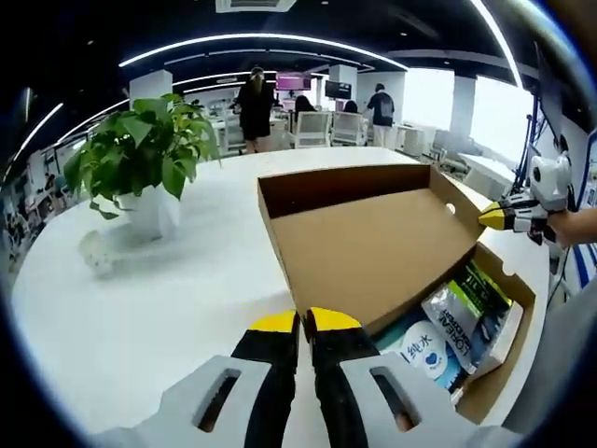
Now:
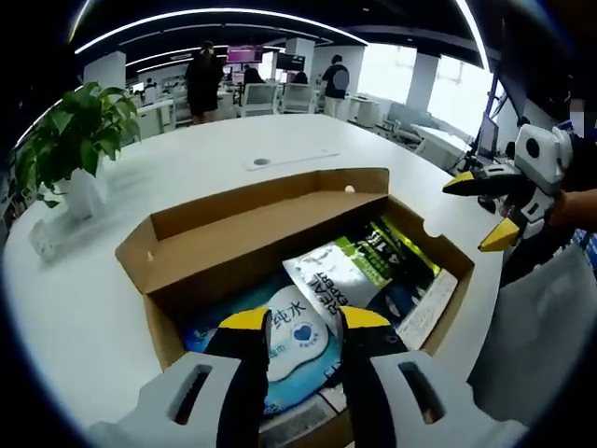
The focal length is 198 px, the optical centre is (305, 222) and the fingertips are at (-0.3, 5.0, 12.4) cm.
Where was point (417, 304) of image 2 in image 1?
[499, 330]
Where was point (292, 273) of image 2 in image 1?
[428, 311]
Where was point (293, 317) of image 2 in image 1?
[424, 347]
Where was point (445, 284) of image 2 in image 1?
[516, 313]
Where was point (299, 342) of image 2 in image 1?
[429, 365]
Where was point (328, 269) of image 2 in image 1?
[448, 306]
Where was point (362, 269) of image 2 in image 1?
[466, 304]
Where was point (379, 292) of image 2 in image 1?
[477, 322]
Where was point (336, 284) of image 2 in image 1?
[454, 318]
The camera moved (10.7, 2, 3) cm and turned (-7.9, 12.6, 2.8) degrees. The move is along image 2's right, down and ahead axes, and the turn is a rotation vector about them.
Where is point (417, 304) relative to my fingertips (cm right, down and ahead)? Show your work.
In image 1: (499, 330)
Lens distortion: too large to triangulate
Depth ~ 16.0 cm
Right of the camera ~ 11.1 cm
Down from the camera ~ 8.1 cm
From the fingertips = (right, down, depth) - fingertips = (11.1, 8.1, 16.0) - (-0.3, 5.0, 12.4) = (11.4, 3.1, 3.6) cm
Between the fingers? no
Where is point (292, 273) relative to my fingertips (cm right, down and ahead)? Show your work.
In image 1: (428, 311)
Lens distortion: too large to triangulate
Depth ~ 17.2 cm
Right of the camera = (x - centre x) * depth / focal length = (292 - 305) * 17.2 / 198 = -1.1 cm
Down from the camera = (y - centre y) * depth / focal length = (273 - 222) * 17.2 / 198 = 4.4 cm
From the fingertips = (right, down, depth) - fingertips = (-1.1, 4.4, 17.2) - (-0.3, 5.0, 12.4) = (-0.8, -0.6, 4.8) cm
Between the fingers? no
